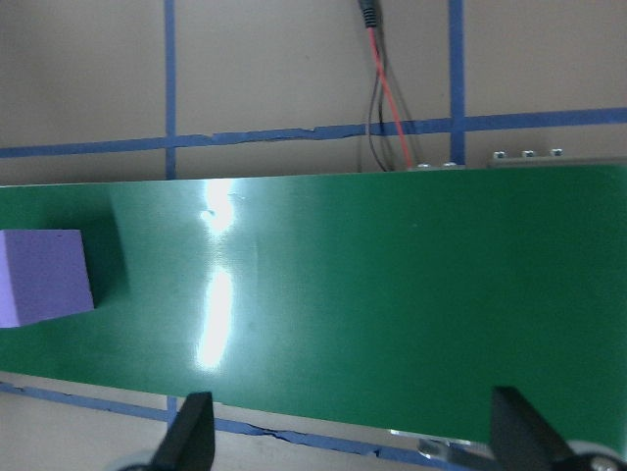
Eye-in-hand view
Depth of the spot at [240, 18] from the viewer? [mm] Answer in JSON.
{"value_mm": 373}

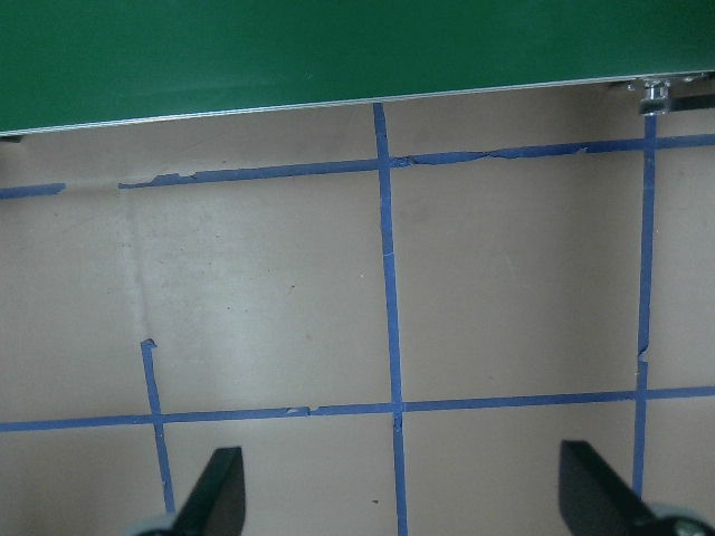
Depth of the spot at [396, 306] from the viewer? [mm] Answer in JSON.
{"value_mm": 499}

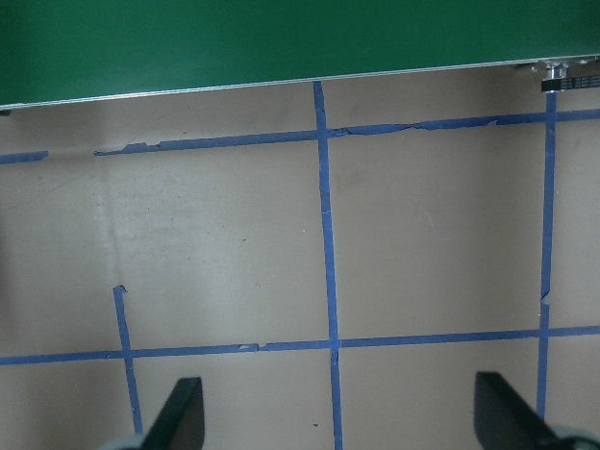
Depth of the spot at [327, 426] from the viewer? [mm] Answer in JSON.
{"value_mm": 540}

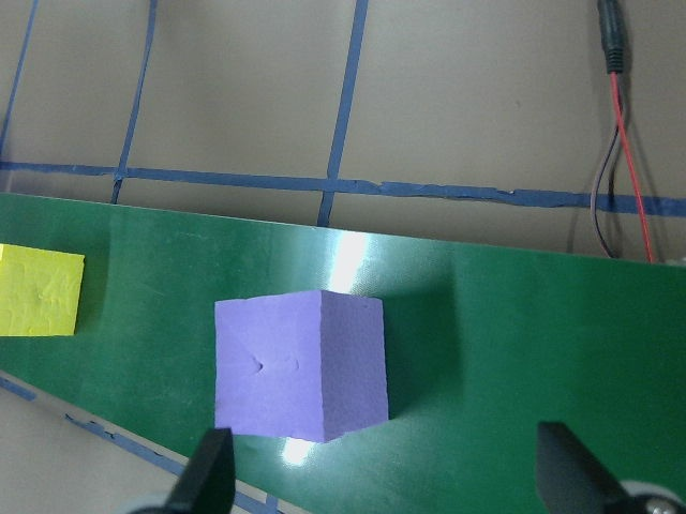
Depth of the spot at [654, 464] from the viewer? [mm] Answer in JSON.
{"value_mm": 187}

